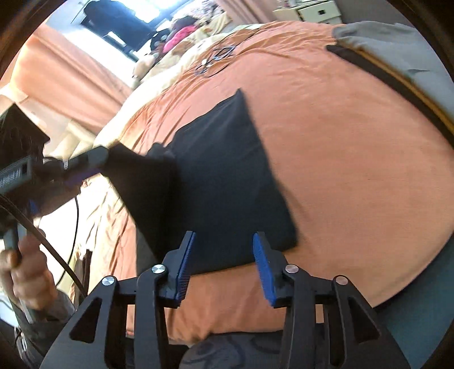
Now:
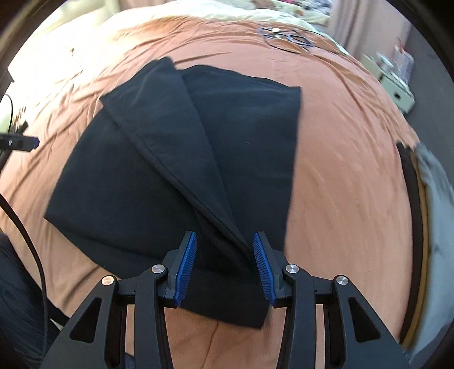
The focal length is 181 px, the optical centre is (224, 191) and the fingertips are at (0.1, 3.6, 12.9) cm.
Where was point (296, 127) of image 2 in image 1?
[248, 115]
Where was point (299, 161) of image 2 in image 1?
[262, 131]
